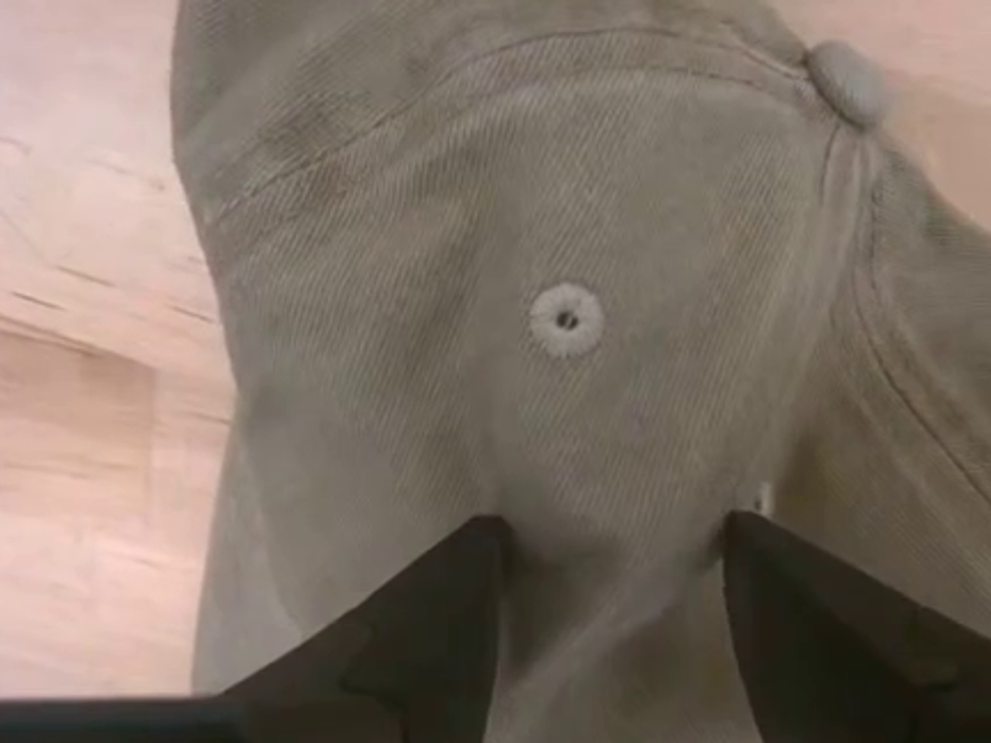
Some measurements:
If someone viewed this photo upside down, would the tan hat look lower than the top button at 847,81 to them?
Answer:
no
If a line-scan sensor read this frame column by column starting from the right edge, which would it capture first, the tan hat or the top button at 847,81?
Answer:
the top button
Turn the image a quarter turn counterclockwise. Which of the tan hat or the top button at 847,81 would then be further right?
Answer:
the tan hat
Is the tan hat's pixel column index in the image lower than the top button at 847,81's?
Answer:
yes
